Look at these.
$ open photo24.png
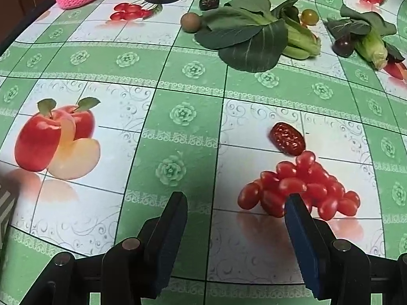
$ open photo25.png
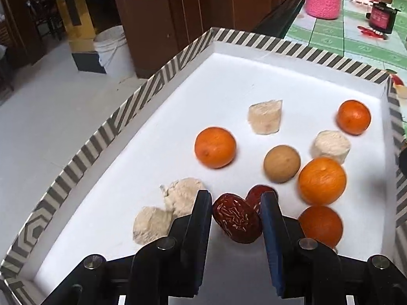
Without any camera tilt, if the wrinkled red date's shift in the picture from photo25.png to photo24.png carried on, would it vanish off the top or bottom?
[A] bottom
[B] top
[B] top
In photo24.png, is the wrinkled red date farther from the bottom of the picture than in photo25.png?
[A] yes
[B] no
[A] yes
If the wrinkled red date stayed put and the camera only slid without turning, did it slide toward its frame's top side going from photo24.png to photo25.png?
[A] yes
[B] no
[A] yes
